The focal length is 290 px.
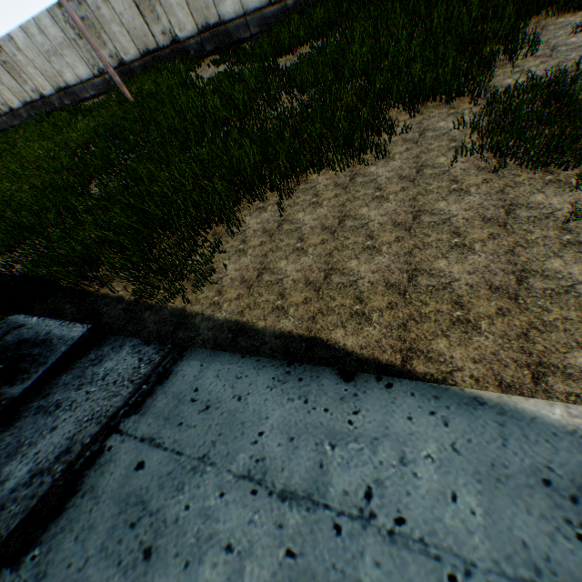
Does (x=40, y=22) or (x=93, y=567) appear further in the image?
(x=40, y=22)

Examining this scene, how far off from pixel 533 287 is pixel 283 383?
8.59ft

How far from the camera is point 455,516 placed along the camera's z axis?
6.06 ft

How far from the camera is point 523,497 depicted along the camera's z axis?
6.06ft

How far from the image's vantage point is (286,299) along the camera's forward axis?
146 inches

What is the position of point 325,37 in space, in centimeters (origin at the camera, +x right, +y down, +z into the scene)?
(110, -816, 938)

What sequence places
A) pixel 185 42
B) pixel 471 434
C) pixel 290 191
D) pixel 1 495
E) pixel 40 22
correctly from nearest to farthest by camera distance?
pixel 471 434
pixel 1 495
pixel 290 191
pixel 185 42
pixel 40 22

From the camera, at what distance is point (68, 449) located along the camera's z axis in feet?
9.54

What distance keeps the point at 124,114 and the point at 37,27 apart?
10.1 metres

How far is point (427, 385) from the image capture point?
2609 millimetres

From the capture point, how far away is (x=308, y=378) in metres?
2.95

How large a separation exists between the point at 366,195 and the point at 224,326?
283 cm

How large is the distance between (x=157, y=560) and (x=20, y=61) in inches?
1002

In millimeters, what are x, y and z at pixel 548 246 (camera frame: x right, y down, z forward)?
(2663, -456, 3006)

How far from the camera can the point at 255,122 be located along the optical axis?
6867mm

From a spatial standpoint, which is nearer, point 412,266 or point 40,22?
point 412,266

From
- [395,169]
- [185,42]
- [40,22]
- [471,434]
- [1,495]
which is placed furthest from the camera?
[40,22]

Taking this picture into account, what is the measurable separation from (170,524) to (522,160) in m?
5.31

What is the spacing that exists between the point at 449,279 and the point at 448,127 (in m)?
3.09

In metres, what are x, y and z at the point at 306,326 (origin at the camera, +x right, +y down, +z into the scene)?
(0.17, 0.42, 3.38)

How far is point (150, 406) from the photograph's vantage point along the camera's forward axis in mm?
3115

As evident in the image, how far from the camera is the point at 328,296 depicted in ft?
11.6

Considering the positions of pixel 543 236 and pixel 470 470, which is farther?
pixel 543 236
